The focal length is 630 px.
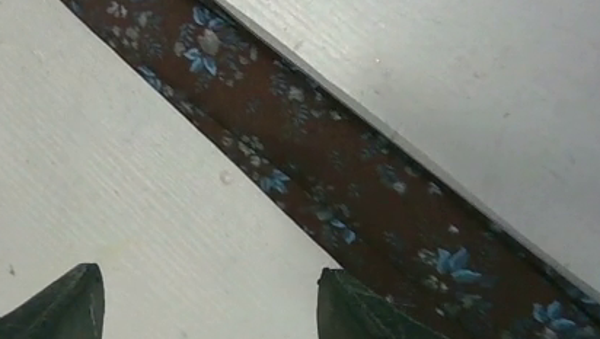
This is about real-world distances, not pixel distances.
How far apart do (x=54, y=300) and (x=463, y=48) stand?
15.0 centimetres

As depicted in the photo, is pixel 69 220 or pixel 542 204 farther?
pixel 69 220

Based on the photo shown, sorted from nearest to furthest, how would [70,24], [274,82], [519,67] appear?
[519,67]
[274,82]
[70,24]

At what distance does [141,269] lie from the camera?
289mm

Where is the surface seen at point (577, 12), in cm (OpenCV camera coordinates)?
(7.9, -4.5, 19.5)

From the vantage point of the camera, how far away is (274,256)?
0.260 m

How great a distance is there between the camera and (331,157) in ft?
0.747

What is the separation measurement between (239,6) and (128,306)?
0.513 feet

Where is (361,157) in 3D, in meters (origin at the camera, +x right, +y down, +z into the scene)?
(0.021, -0.004, 0.227)

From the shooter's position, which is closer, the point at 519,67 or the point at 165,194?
the point at 519,67

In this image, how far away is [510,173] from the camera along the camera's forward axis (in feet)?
0.711

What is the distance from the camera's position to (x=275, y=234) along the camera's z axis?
10.08 inches

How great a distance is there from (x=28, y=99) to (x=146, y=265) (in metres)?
0.094

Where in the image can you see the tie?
(308, 160)

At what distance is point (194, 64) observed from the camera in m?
0.240

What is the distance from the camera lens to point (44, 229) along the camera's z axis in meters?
0.303

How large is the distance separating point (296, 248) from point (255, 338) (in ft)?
0.172

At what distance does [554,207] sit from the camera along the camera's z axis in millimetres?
215
